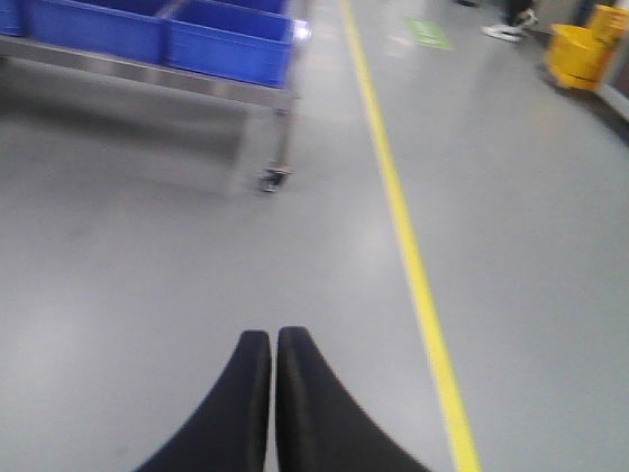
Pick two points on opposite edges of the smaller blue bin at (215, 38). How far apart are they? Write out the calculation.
Actual size ≈ 41.1 cm
Opposite edges: (170, 30), (290, 53)
Size in pixels = √((290 − 170)² + (53 − 30)²) = 122 px
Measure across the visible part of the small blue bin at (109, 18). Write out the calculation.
Actual size ≈ 46.7 cm
Opposite edges: (24, 2), (164, 29)
Size in pixels = √((164 − 24)² + (29 − 2)²) = 143 px
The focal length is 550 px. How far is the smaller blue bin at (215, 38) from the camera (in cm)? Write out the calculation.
Depth = focal length × actual size ÷ size in pixels = 550 × 41.1 ÷ 122 = 185.3 cm
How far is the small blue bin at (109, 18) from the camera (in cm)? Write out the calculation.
Depth = focal length × actual size ÷ size in pixels = 550 × 46.7 ÷ 143 = 179.6 cm
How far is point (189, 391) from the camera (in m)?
1.308
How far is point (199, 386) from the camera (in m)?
1.325
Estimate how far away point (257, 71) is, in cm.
190.1
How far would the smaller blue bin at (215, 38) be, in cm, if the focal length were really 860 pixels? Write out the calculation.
Depth = focal length × actual size ÷ size in pixels = 860 × 41.1 ÷ 122 = 289.7 cm
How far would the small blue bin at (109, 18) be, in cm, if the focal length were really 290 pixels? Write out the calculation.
Depth = focal length × actual size ÷ size in pixels = 290 × 46.7 ÷ 143 = 94.7 cm
